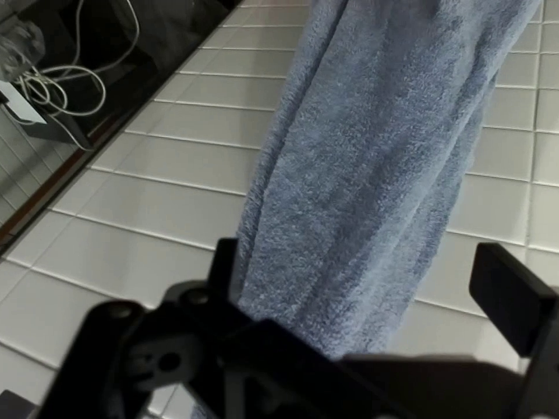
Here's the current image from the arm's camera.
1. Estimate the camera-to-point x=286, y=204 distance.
about 274 mm
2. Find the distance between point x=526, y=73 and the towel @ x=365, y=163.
about 330 mm
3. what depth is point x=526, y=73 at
about 492 mm
